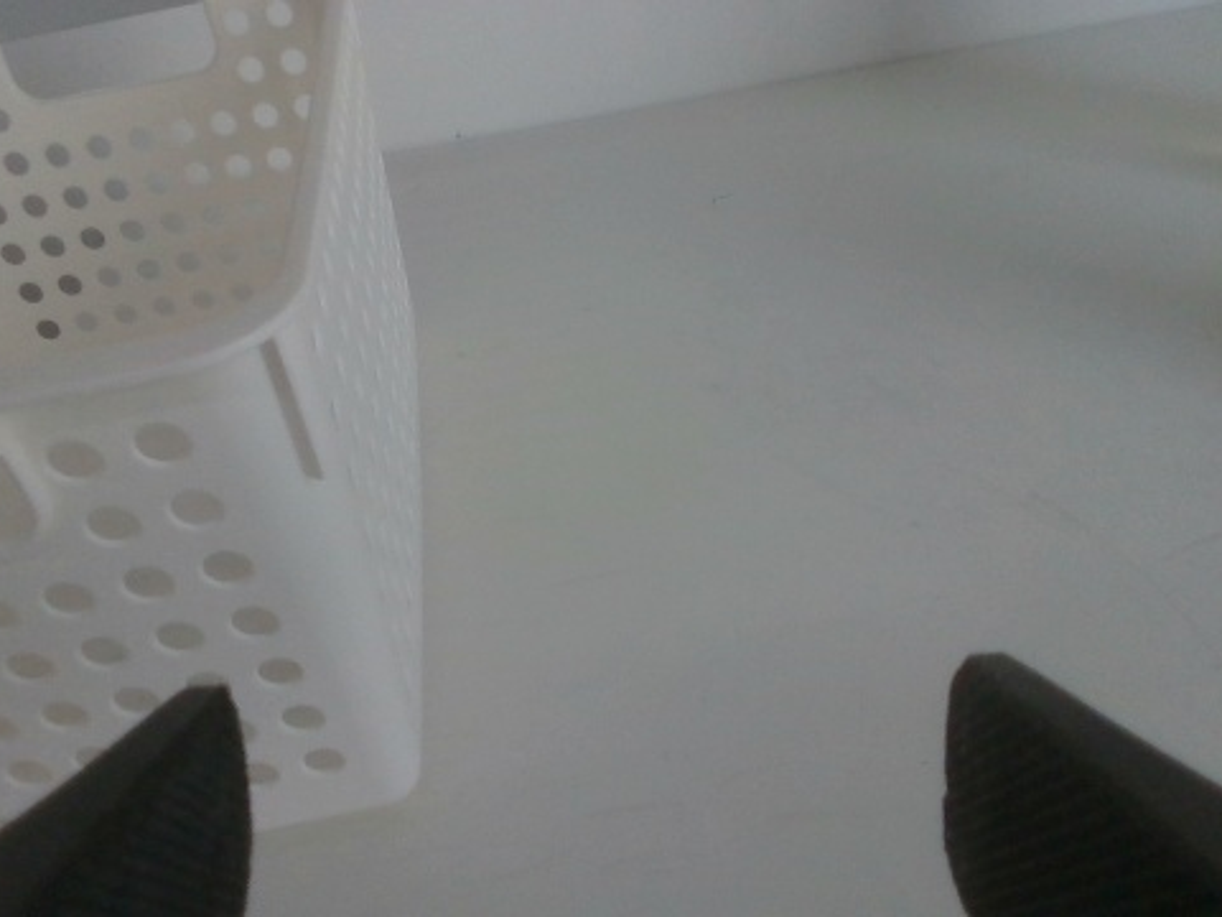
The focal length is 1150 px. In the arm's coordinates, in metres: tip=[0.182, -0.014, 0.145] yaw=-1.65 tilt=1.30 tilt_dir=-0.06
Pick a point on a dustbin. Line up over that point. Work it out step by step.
Dustbin: pixel (90, 436)
Going straight down, the gripper lands: below the image
Gap right in the image ≈ -0.083 m
Gap up in the image ≈ 0.080 m
Image right, in the arm's axes = (cos(yaw), sin(yaw)) = (cos(-1.65), sin(-1.65)) = (-0.079, -0.997)
Image up, in the arm's axes = (-sin(yaw), cos(yaw)) = (0.997, -0.079)
Move = gap right · image right + gap up · image up = -0.083 · (-0.079, -0.997) + 0.080 · (0.997, -0.079) = (0.086, 0.076) m
Target = tip + move = (0.182, -0.014) + (0.086, 0.076) = (0.268, 0.062) m
Distance to move = √(0.086² + 0.076²) = 0.115 m
Already lined up (within 0.02 m)? 0.115 ≥ 0.02, so no
